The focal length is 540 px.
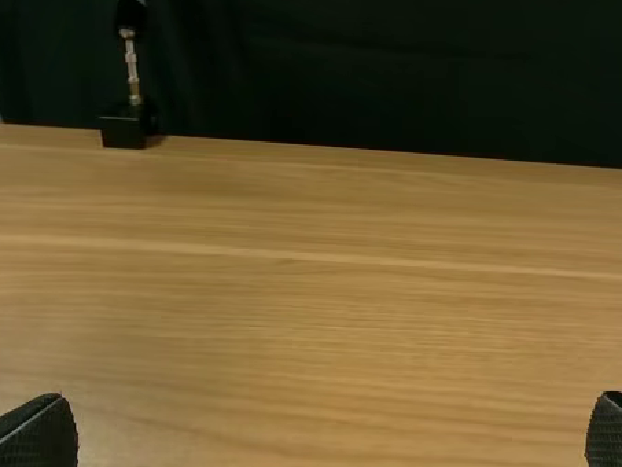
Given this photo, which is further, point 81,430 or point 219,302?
point 219,302

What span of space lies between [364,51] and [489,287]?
0.39 m

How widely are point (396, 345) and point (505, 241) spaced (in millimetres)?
176

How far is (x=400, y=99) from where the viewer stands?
0.69m

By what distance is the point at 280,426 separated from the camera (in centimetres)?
28.1

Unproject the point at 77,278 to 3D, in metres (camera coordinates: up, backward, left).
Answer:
(-0.032, -0.383, 0.165)

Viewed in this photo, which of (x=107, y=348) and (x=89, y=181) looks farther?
(x=89, y=181)

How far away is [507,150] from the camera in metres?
0.72

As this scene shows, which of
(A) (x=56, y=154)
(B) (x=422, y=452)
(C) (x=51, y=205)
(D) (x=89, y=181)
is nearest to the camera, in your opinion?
(B) (x=422, y=452)

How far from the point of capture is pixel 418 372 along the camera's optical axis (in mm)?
318

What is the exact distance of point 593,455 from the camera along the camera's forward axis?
0.09 m

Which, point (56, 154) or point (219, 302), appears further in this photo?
point (56, 154)

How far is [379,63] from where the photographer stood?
2.211 feet

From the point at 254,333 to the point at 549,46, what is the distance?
541 mm

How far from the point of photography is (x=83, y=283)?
14.89 inches

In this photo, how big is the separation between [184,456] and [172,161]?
35.8 centimetres

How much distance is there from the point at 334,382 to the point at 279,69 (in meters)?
0.48

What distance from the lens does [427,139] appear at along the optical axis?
0.72 metres

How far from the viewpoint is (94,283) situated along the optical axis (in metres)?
0.38

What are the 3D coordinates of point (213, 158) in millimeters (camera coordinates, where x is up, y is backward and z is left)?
(80, -572, 103)

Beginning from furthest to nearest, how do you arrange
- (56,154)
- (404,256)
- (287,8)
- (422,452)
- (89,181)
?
(287,8), (56,154), (89,181), (404,256), (422,452)

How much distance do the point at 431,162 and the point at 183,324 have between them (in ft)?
1.17

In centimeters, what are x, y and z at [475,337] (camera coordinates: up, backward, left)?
(-6.8, -34.7, -10.8)
